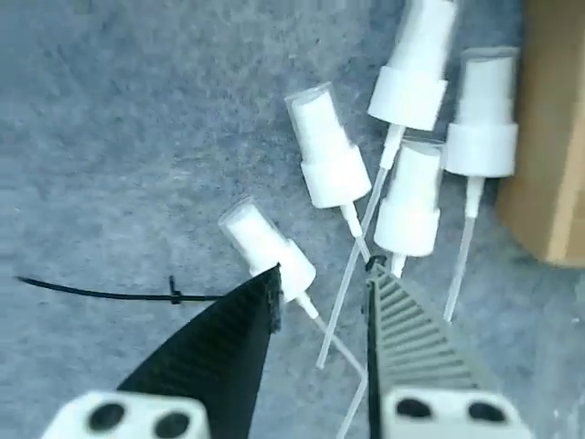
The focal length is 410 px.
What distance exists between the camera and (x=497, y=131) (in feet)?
0.433

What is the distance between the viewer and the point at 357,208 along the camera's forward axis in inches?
6.55

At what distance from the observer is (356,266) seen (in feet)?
0.581

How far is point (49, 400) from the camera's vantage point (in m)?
0.226

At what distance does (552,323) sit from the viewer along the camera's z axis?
0.180m

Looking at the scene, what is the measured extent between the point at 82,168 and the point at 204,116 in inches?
2.25

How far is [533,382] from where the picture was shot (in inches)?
7.63

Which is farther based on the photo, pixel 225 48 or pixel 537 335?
pixel 537 335

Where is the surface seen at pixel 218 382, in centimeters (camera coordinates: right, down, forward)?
(-1.6, 3.5, 8.8)

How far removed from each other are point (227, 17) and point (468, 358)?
12.9 cm

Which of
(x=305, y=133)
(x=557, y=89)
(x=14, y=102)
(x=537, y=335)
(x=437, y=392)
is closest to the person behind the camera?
(x=437, y=392)

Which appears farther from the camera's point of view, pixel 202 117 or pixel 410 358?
pixel 202 117

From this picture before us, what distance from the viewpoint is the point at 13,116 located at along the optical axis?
16.4 cm

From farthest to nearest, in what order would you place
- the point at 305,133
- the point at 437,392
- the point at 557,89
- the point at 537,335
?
the point at 537,335, the point at 305,133, the point at 557,89, the point at 437,392

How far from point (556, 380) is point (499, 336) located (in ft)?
0.128

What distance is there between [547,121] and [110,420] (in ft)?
0.435

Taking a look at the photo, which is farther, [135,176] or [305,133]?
[135,176]

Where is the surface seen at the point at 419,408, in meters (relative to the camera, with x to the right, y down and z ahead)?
(0.023, 0.034, 0.074)

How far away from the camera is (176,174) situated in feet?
0.550

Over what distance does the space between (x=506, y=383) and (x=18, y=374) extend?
0.815ft

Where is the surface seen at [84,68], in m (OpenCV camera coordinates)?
(-0.078, -0.056, 0.155)

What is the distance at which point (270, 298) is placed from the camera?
122mm

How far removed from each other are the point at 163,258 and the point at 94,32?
3.65 inches
